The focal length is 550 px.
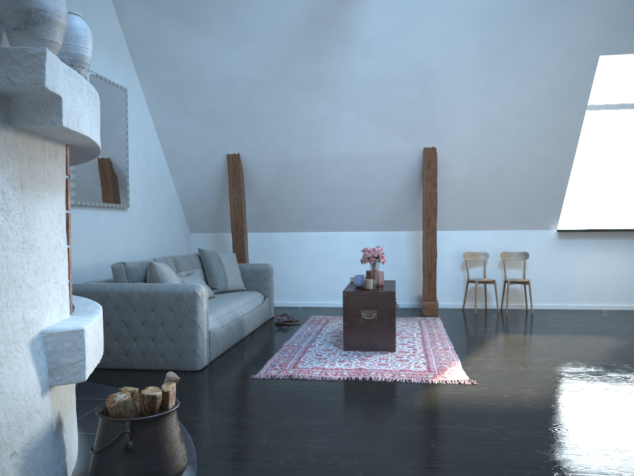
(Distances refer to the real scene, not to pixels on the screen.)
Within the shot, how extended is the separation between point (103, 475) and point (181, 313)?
1.86m

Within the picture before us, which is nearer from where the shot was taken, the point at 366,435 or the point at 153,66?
the point at 366,435

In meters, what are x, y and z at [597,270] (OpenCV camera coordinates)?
(3.32, 0.38, 6.50)

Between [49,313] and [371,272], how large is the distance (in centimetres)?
308

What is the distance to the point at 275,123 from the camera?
19.6 ft

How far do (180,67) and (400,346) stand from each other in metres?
3.55

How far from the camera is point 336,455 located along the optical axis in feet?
8.03

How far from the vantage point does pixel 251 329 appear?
17.3ft

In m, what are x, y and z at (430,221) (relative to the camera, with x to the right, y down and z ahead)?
(1.27, -0.18, 6.12)

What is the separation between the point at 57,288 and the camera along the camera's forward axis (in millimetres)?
2160

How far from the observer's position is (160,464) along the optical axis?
6.87ft

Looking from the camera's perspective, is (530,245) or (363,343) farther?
(530,245)

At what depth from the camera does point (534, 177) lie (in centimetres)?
610

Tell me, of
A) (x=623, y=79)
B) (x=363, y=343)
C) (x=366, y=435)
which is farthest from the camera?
(x=623, y=79)

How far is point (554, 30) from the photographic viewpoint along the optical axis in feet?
16.5

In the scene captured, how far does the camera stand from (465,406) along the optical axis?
10.1ft

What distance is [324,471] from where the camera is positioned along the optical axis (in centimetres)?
228

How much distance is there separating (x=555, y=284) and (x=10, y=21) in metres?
6.28

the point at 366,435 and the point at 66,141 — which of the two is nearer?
the point at 66,141

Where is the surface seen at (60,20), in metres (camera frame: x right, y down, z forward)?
(-0.85, -0.72, 1.82)

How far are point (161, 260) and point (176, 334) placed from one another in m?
1.19

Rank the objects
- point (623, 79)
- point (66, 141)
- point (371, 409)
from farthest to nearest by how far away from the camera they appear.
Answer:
point (623, 79) > point (371, 409) > point (66, 141)

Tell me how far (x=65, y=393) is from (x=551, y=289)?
228 inches
